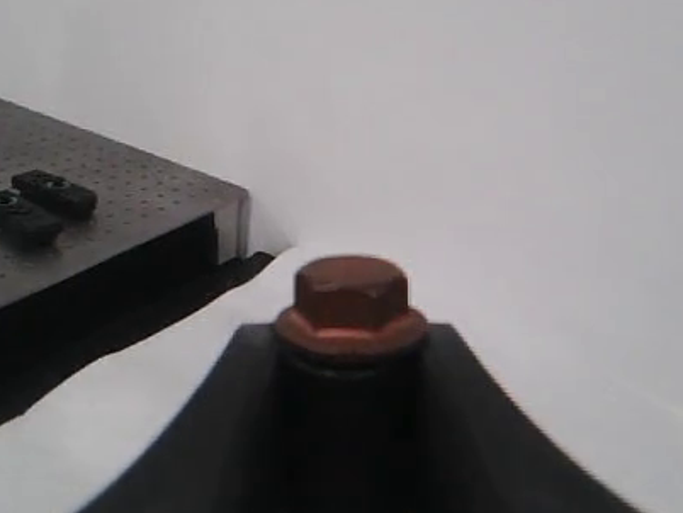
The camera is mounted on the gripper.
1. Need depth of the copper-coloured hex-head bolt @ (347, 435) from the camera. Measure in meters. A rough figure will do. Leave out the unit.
0.11
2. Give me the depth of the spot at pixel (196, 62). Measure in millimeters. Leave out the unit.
906
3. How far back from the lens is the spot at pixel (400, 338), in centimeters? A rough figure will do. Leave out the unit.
11
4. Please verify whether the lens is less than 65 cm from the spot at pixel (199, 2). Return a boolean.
False
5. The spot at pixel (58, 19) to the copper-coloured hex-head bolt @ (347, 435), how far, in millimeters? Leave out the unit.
1006
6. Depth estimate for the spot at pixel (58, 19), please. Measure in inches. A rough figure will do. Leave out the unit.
39
